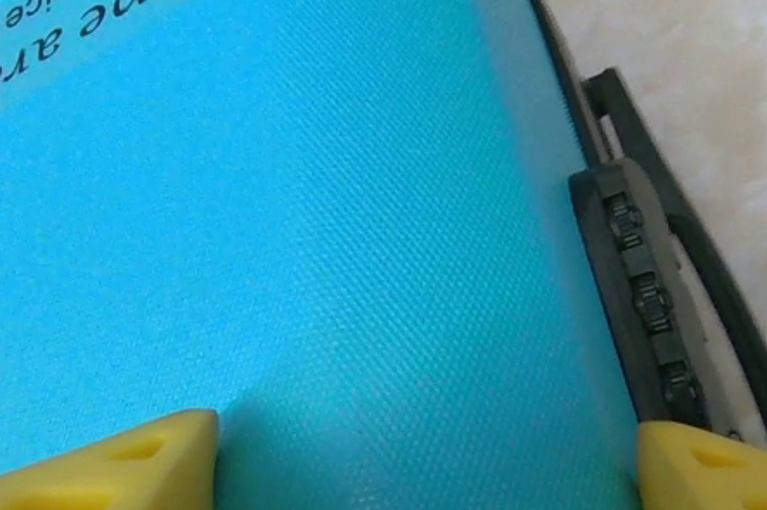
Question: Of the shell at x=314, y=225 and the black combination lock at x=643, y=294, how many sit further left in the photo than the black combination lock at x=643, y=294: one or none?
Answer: one

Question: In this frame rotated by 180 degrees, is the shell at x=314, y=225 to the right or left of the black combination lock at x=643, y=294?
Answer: right

